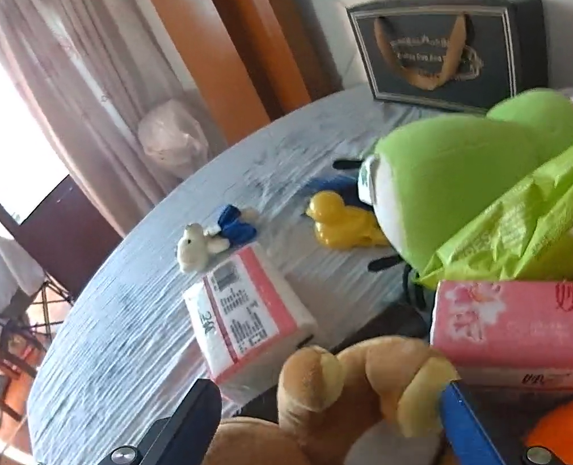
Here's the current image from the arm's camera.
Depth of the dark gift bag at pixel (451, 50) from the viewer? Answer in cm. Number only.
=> 36.9
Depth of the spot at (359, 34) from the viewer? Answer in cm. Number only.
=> 48.4
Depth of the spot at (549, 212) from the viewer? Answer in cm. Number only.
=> 13.8
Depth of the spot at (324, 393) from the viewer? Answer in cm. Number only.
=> 12.2
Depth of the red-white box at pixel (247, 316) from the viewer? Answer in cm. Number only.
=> 24.8
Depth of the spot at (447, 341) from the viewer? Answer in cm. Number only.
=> 13.8
